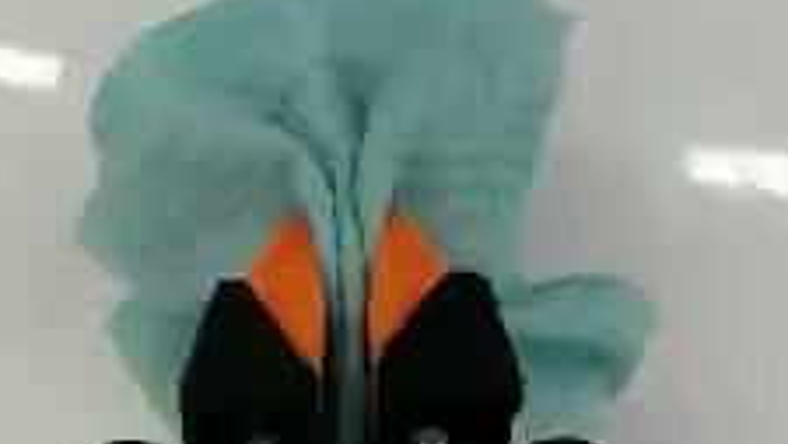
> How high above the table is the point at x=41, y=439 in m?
0.00
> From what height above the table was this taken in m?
0.28
